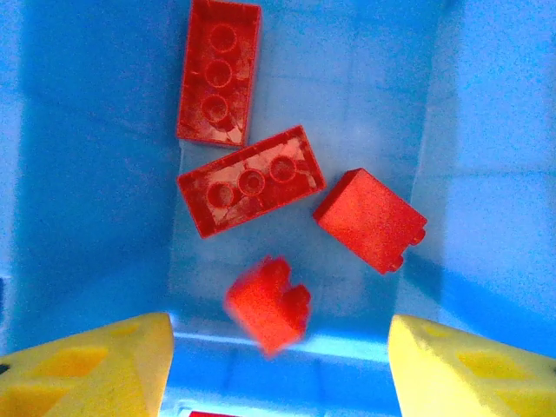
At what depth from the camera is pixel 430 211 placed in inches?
6.48

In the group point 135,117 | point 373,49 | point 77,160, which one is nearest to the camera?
point 77,160

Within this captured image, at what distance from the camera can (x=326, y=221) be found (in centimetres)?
15.2

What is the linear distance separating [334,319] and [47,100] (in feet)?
0.54

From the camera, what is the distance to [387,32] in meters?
0.17

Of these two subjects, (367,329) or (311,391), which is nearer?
(311,391)

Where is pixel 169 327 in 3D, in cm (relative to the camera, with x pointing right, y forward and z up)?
(-2.9, 9.2, -3.2)

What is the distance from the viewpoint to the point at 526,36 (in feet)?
0.36

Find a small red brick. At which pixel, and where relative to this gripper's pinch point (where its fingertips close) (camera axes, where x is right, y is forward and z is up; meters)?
(270,305), offset (-0.003, 0.025, 0.000)

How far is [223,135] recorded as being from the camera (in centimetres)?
16.8

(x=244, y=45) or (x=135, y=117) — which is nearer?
(x=135, y=117)

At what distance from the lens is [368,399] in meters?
0.14

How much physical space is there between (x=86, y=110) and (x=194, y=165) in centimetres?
8.4

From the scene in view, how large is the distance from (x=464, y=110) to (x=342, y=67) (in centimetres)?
6.4

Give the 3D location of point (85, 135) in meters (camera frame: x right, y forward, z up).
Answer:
(-0.056, 0.099, 0.021)

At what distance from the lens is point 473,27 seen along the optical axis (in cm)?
14.1

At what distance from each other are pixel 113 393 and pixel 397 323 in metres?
0.07

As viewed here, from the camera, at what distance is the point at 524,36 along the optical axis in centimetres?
11.2
